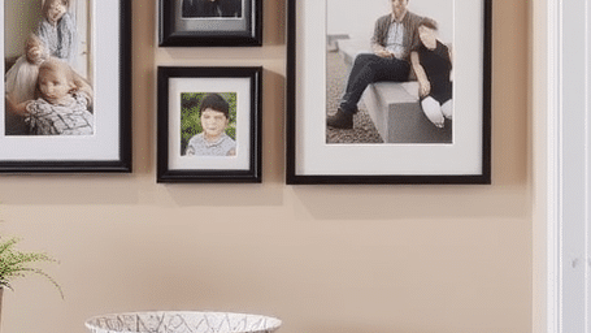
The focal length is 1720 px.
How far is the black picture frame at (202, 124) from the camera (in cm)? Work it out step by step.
Endpoints: (208, 68), (208, 182)
Actual size: about 23.2 cm
Size in pixels = 182 - 68 = 114 px
Distance from the camera = focal length * actual size / size in pixels = 1720 * 23.2 / 114 = 350.0 cm
